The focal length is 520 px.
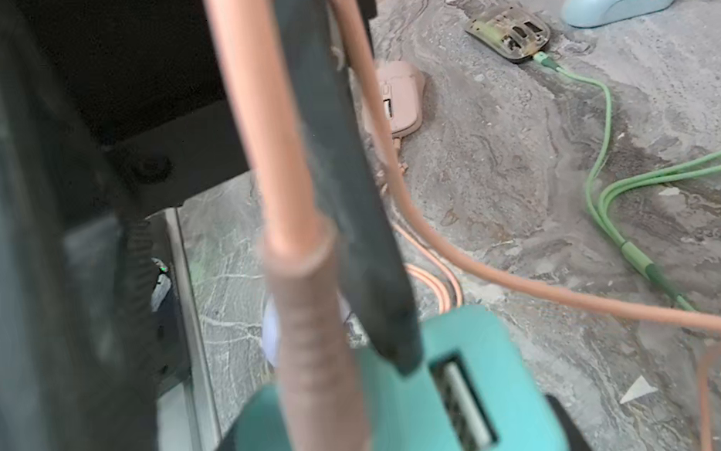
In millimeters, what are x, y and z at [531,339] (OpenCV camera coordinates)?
(106, 63, 325)

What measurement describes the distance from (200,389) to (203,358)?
2.5 centimetres

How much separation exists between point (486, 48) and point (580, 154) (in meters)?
0.192

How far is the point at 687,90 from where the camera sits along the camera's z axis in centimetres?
38.2

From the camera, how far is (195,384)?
41.9cm

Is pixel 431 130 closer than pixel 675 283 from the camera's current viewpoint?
No

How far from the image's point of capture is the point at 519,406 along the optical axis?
7.6 cm

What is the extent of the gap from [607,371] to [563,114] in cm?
21.1

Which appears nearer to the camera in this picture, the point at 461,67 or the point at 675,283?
the point at 675,283

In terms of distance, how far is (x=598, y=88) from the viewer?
0.425 metres

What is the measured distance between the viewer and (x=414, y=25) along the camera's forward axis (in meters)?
0.617

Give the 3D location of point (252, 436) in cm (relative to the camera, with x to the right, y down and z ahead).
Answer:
(-1.4, 2.6, 7.8)

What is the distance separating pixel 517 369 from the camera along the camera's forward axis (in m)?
0.079

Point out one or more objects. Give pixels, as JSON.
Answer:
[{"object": "pink mouse", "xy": [397, 92]}, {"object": "pink plug", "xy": [321, 372]}]

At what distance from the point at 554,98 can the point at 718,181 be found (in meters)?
0.152

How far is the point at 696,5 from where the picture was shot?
1.424 ft

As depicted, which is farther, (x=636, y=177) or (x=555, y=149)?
(x=555, y=149)

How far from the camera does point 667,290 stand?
30.1cm
